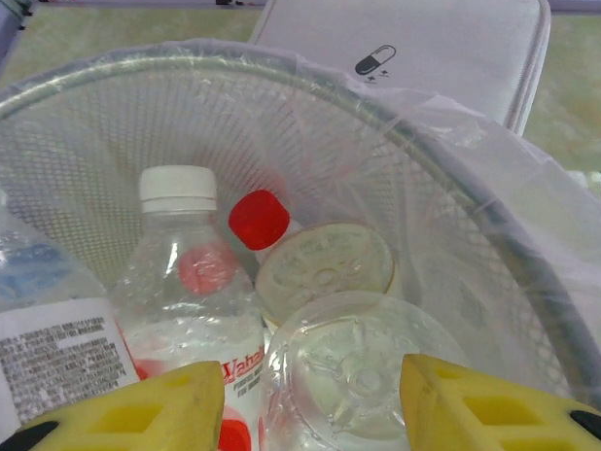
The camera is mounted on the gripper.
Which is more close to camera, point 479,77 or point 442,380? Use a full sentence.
From the camera's viewpoint, the closer of point 479,77 and point 442,380 is point 442,380.

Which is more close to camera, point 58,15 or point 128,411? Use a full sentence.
From the camera's viewpoint, the closer of point 58,15 and point 128,411 is point 128,411.

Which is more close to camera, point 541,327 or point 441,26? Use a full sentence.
From the camera's viewpoint, the closer of point 541,327 and point 441,26 is point 541,327.

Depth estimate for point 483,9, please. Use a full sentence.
The camera sees point 483,9 at a depth of 12.5 inches.

